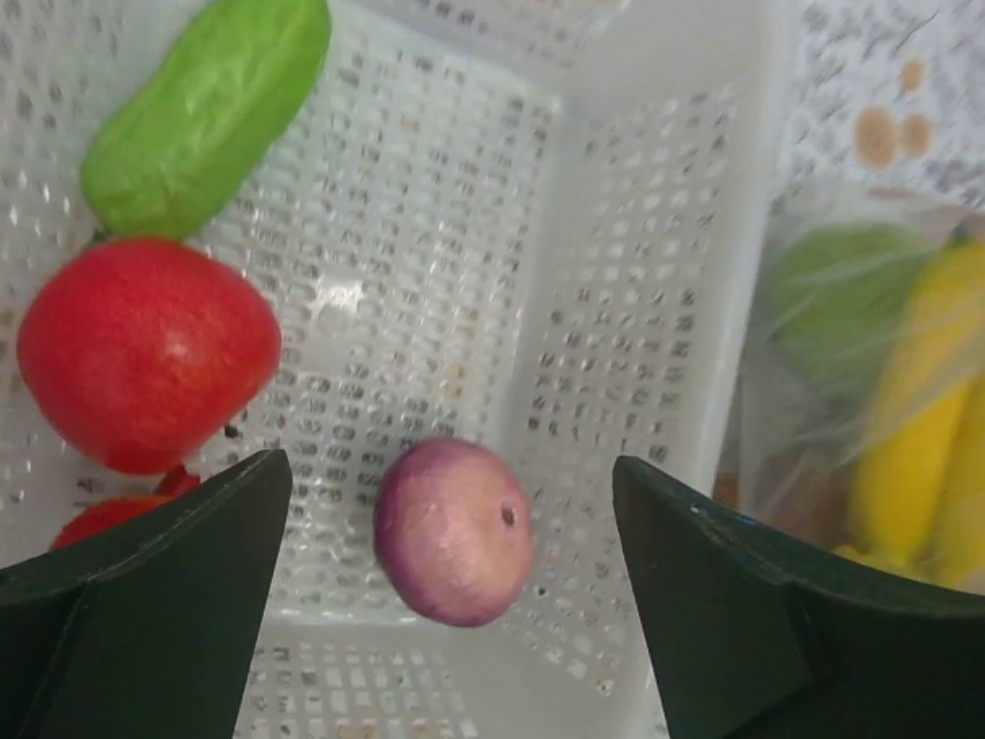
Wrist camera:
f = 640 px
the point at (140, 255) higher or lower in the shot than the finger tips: Higher
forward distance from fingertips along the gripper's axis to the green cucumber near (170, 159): 4 inches
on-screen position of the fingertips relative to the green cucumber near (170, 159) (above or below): Below
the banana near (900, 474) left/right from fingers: Right by 8 inches
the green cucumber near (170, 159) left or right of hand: Left
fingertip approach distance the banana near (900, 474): 3 inches
